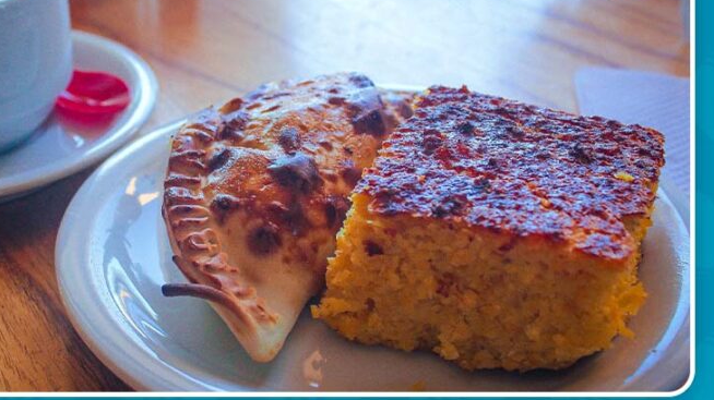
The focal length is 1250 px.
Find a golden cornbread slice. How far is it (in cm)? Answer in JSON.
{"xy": [498, 234], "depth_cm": 32.8}
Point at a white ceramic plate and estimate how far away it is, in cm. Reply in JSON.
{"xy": [311, 354], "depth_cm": 34.9}
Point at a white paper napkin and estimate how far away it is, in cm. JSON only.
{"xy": [644, 110], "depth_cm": 42.9}
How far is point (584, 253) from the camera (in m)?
0.320
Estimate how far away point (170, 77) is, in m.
0.507
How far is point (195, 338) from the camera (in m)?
0.351
